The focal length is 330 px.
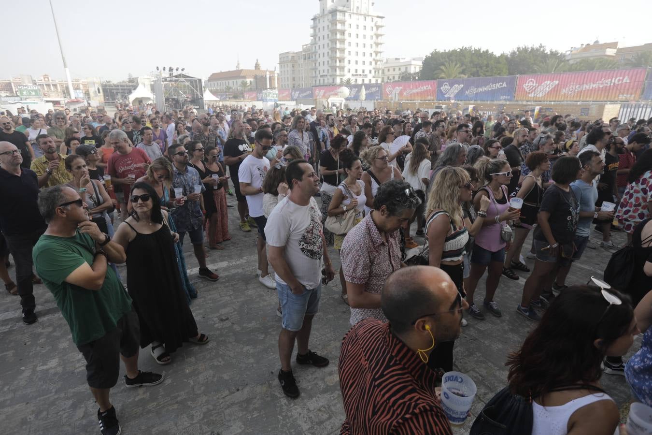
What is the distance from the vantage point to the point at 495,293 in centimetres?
464

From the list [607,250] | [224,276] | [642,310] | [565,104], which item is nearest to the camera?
[642,310]

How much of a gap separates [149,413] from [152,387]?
1.03 ft

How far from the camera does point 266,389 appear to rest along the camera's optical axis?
3.05 meters

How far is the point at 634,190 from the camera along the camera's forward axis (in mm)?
4227

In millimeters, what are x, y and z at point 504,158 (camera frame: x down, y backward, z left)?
(-1031, -5707, -3108)

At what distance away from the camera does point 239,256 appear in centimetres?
574

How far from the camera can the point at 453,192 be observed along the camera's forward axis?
2.99 meters

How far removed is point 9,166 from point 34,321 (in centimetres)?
189

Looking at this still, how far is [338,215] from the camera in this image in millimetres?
4199

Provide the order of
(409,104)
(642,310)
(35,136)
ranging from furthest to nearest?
(409,104)
(35,136)
(642,310)

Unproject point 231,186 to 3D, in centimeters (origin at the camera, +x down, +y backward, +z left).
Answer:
(-101, -1066, 309)

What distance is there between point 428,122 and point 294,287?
839 centimetres

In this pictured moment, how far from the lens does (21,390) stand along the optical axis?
9.96ft

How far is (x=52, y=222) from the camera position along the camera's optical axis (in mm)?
2336

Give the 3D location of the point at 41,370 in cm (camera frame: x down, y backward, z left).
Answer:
(153, -327, 283)

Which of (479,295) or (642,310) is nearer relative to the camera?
(642,310)

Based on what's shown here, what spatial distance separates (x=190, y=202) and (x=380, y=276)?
339 centimetres

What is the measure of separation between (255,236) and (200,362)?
3386 mm

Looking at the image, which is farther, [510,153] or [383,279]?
[510,153]

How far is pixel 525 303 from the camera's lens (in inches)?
160

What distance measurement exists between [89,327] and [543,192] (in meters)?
5.52

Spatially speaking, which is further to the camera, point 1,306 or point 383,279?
point 1,306
